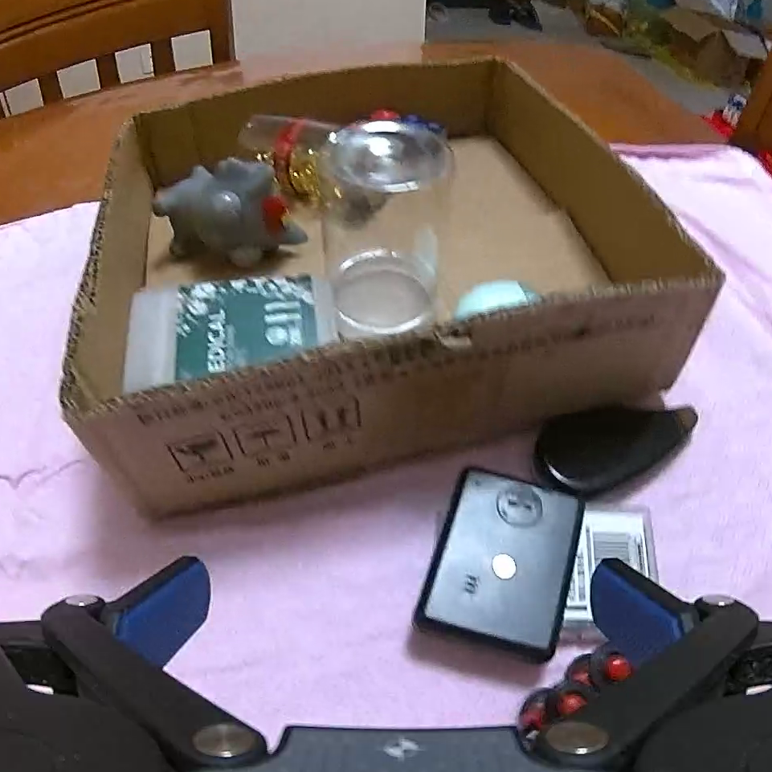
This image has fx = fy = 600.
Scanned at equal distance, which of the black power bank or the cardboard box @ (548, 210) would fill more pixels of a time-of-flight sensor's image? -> the cardboard box
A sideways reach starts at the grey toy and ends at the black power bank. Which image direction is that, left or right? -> right
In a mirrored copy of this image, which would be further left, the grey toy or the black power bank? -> the black power bank
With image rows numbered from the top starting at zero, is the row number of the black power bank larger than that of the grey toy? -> yes
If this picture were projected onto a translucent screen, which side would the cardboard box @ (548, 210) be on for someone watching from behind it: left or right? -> left
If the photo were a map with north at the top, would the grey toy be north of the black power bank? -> yes
